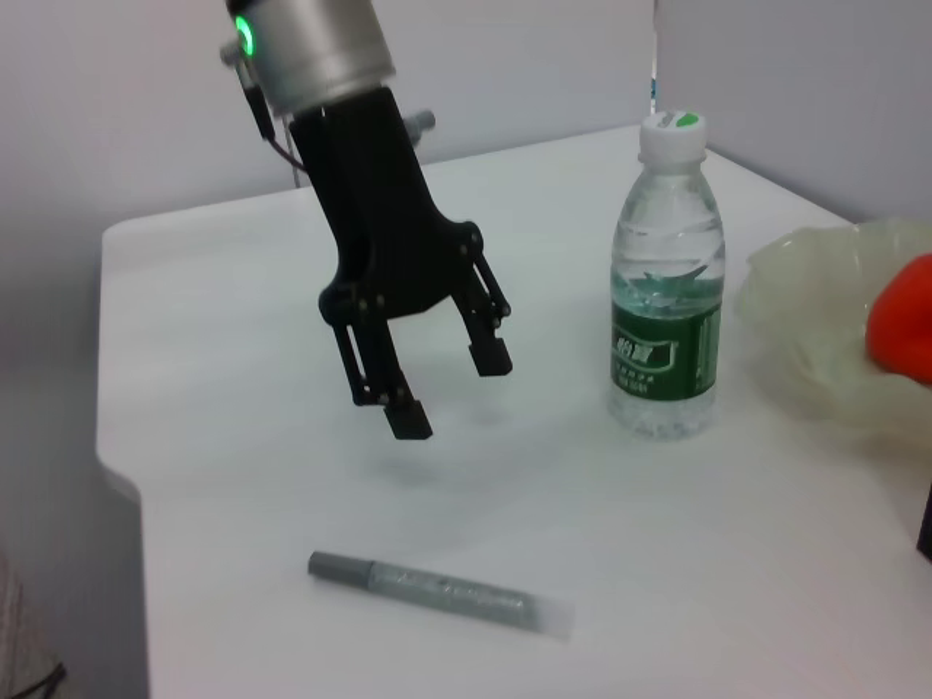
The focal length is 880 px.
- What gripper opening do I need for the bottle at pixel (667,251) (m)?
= 0.057
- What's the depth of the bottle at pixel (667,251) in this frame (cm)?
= 45.5
